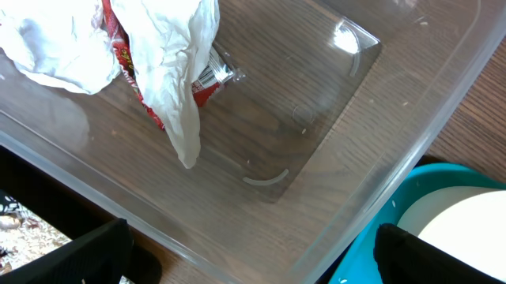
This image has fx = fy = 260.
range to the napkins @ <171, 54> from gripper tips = 125mm.
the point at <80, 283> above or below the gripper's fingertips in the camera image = Below.
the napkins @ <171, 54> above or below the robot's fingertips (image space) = Above.
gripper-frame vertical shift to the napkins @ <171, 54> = 51mm up.
